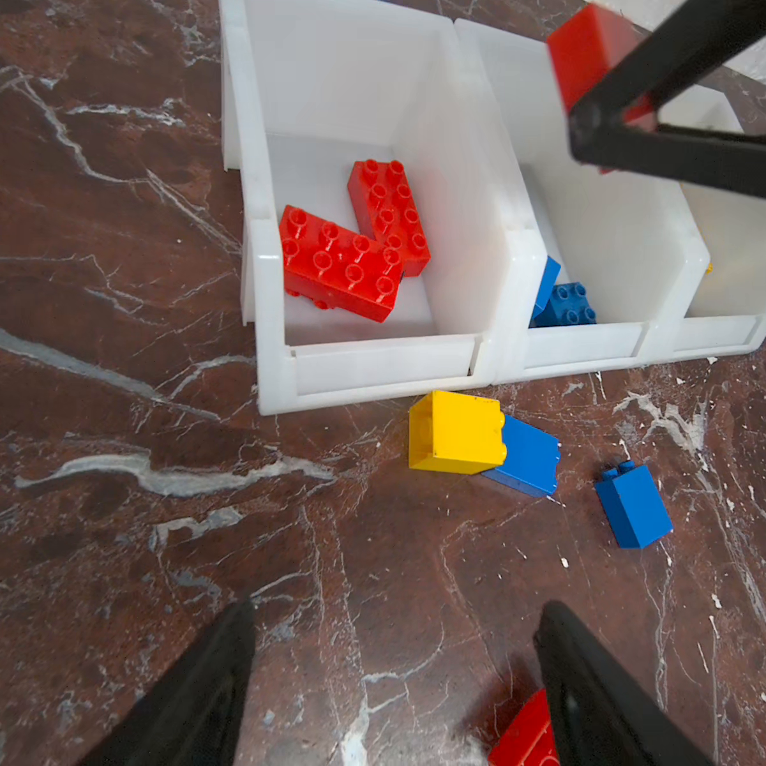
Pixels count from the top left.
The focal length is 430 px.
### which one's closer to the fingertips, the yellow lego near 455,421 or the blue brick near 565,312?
yellow lego

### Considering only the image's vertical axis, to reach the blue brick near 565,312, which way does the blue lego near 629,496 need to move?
up

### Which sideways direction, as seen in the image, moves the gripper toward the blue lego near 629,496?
right

